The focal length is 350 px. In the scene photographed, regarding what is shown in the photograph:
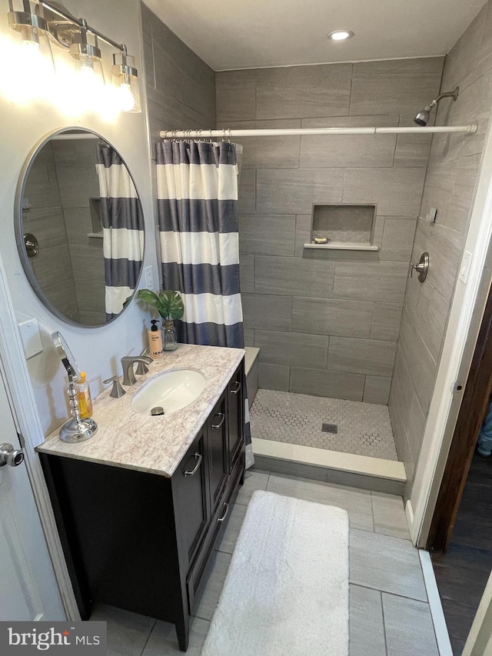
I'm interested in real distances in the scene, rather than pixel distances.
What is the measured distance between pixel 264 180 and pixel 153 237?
1143 millimetres

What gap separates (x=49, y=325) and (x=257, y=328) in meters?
1.94

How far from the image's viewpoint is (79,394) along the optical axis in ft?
4.36

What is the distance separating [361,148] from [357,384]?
180cm

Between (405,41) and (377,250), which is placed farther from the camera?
(377,250)

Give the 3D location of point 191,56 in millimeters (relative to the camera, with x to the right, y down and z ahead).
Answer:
(-328, -1644, 2139)

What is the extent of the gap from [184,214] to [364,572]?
202 centimetres

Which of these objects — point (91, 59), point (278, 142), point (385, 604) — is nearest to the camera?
point (91, 59)

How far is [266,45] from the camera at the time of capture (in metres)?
2.08

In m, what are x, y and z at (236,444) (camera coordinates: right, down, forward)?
(-0.05, 0.67, 2.02)

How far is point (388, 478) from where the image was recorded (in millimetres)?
2146

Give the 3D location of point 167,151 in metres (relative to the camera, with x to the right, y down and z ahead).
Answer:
(-0.40, -0.90, 1.79)

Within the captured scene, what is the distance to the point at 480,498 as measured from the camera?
7.24 ft

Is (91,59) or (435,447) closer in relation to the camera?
(91,59)

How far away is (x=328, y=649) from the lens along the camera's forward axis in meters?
1.44

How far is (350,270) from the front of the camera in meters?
2.70

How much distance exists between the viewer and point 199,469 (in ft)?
4.78

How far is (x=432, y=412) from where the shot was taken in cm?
177

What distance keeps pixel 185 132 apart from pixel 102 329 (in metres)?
1.08

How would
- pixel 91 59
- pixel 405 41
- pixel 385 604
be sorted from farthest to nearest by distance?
pixel 405 41
pixel 385 604
pixel 91 59

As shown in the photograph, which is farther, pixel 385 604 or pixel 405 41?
pixel 405 41

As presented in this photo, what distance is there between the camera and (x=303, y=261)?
2.76 metres

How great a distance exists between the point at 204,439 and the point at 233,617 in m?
0.81
